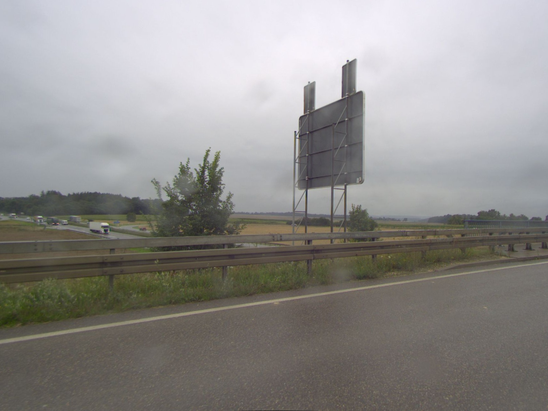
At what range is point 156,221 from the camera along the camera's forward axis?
1410 cm

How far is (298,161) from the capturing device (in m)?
11.4

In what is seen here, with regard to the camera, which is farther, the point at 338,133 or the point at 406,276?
the point at 338,133

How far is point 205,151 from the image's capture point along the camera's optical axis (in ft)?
50.8

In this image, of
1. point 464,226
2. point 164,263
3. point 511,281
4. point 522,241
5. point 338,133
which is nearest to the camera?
point 164,263

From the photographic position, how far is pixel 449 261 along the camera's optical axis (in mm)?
8986

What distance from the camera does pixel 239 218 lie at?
15.1m

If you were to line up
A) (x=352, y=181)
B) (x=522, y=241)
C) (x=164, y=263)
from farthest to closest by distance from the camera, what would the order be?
1. (x=522, y=241)
2. (x=352, y=181)
3. (x=164, y=263)

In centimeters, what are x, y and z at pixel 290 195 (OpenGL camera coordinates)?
(54, 32, -1067)

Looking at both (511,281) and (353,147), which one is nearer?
(511,281)

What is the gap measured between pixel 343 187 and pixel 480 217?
275 inches

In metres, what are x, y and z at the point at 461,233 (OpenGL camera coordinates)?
(5.77, -0.81, -10.26)

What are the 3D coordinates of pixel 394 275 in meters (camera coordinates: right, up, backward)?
(2.70, -1.52, -7.54)

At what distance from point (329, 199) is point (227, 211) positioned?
21.0 ft

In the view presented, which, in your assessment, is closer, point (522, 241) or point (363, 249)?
point (363, 249)

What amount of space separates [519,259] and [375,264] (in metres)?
5.26

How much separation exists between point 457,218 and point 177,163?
35.5ft

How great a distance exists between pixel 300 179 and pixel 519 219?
33.9ft

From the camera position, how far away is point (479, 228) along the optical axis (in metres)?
11.1

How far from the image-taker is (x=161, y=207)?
14.0m

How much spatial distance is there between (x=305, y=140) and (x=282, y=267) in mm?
5055

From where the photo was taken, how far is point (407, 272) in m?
7.74

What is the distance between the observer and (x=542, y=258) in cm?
1035
